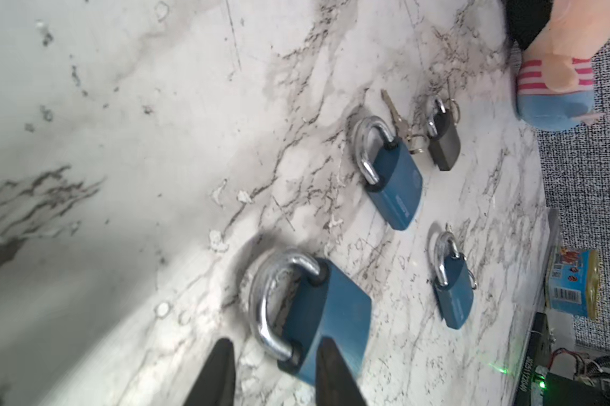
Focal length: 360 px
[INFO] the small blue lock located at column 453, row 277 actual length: 62 millimeters
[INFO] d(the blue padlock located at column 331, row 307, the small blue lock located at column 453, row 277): 148 millimeters
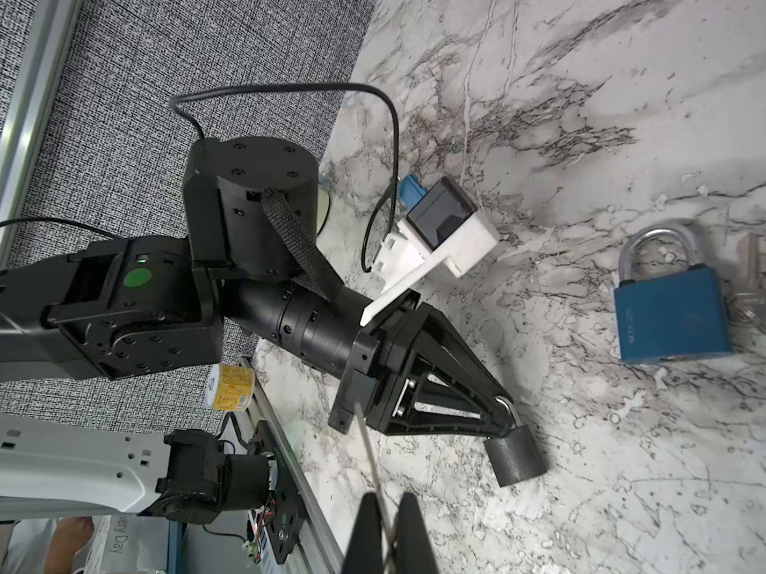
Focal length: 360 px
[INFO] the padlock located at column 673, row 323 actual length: 70 millimeters
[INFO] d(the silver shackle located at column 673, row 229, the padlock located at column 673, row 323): 49 millimeters
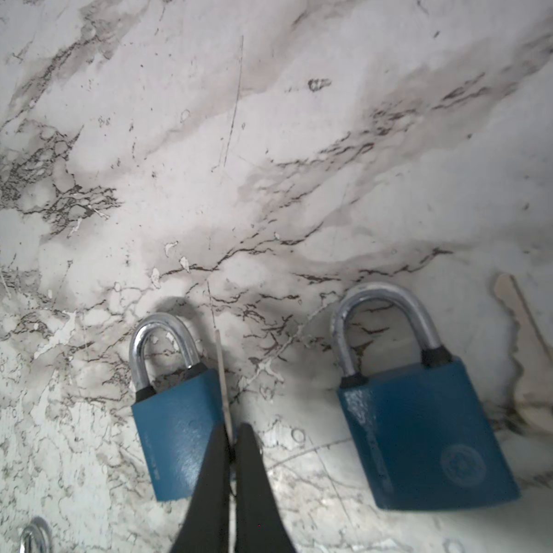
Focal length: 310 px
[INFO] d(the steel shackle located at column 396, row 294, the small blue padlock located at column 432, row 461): 45 millimeters
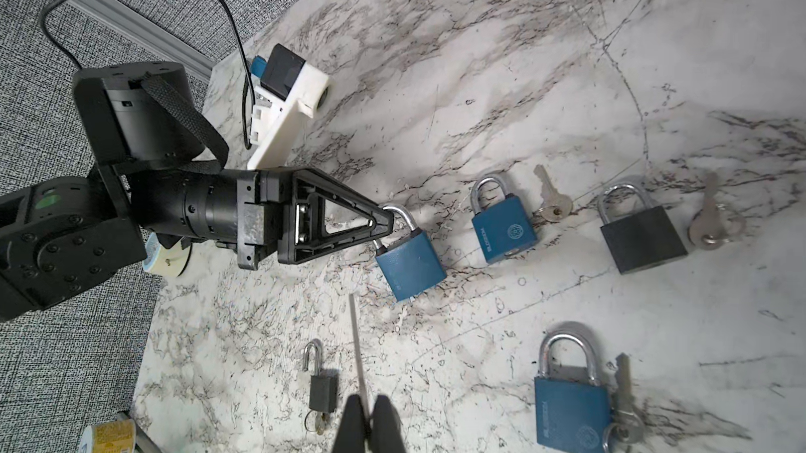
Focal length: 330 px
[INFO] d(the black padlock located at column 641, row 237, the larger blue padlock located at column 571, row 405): 97 millimeters
